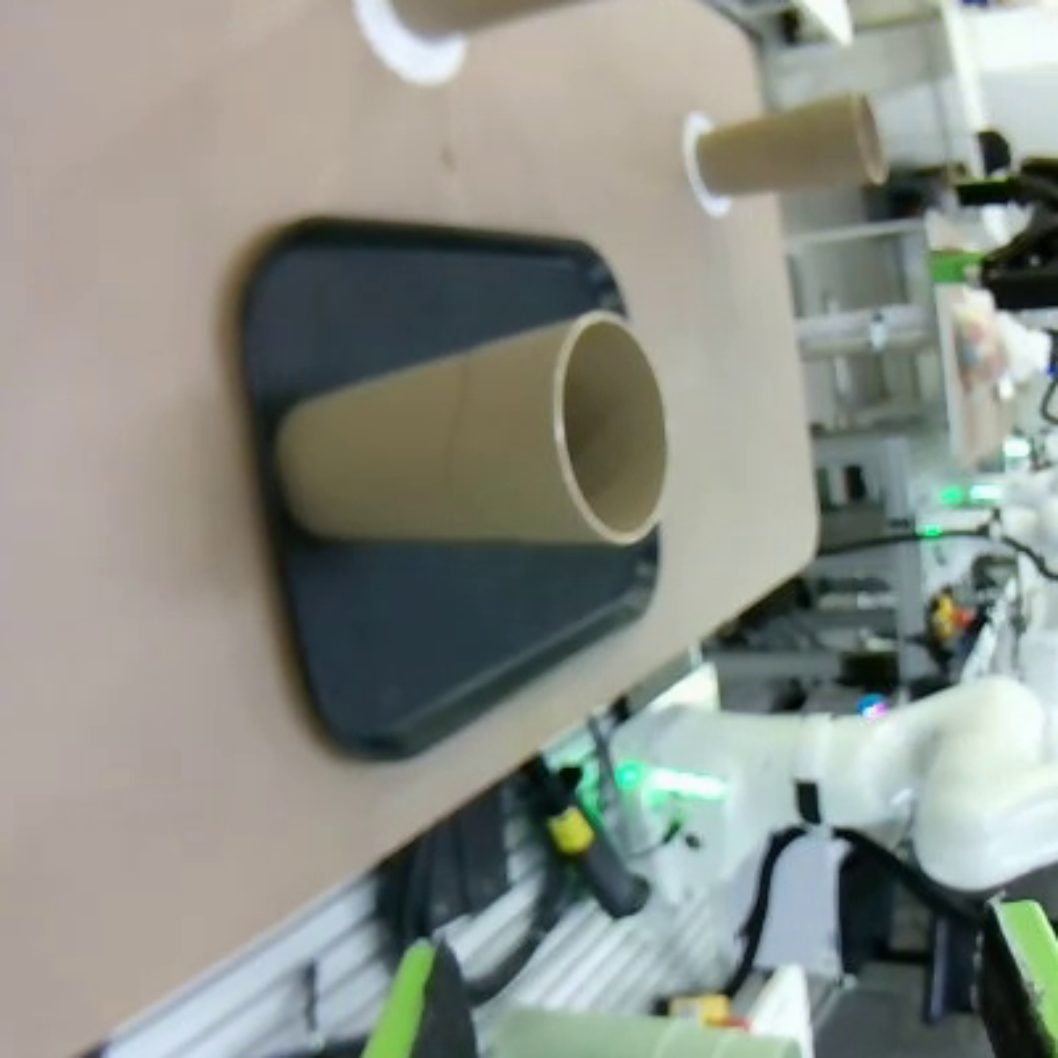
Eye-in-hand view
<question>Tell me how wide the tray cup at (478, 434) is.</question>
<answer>~7.4 cm</answer>
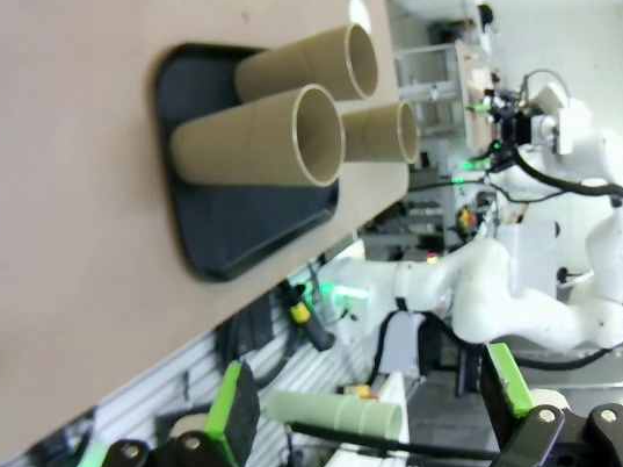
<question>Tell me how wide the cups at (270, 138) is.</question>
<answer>~7.5 cm</answer>
